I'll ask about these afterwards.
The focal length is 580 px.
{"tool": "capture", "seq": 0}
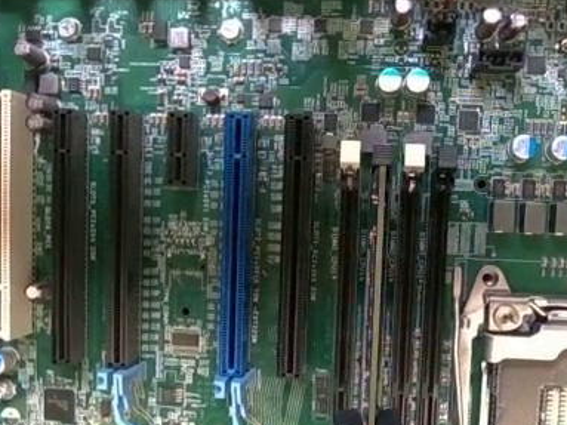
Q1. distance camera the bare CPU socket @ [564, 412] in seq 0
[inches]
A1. 7.5 in

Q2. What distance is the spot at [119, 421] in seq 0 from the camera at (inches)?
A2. 7.7 in

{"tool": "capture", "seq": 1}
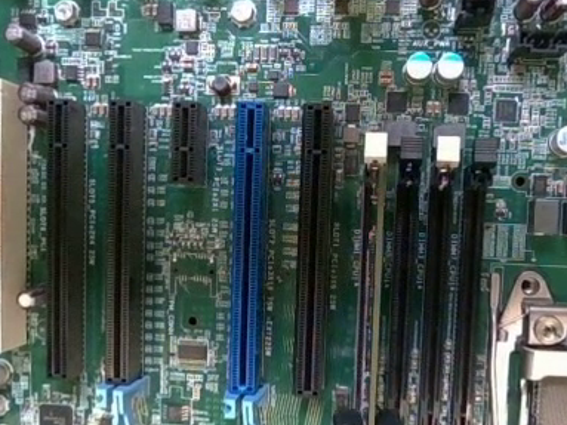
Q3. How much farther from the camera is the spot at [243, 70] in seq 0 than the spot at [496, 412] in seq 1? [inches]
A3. 1.5 in

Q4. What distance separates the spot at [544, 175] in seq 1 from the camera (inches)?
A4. 6.9 in

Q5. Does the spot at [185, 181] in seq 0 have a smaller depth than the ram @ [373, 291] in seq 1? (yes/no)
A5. no

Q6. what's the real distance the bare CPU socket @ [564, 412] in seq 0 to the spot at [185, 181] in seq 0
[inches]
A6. 6.1 in

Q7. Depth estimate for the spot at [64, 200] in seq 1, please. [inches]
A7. 7.6 in

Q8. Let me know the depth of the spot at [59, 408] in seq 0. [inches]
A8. 8.5 in

